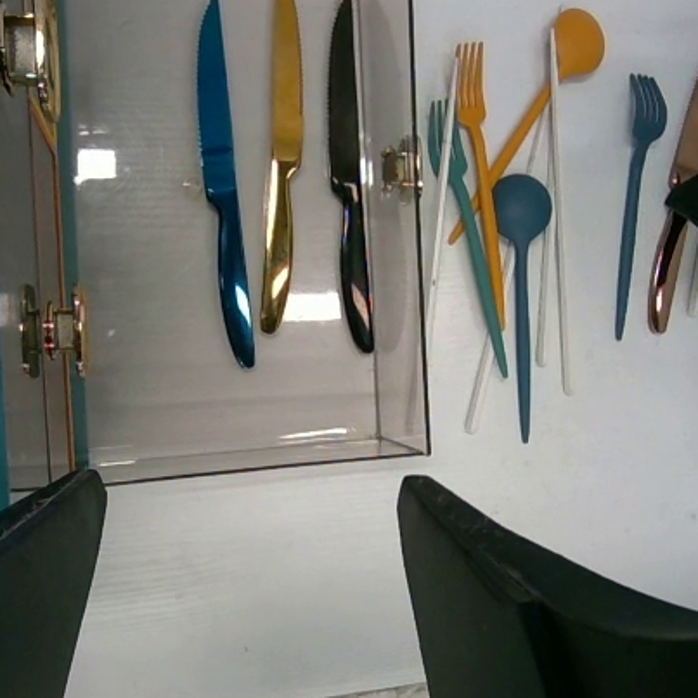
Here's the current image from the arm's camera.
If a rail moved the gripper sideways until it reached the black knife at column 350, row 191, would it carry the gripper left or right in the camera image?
right
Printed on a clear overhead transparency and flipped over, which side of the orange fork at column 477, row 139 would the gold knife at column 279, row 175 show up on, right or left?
right
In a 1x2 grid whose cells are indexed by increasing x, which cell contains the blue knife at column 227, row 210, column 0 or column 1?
column 0
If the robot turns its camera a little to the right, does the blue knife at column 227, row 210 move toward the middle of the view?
no
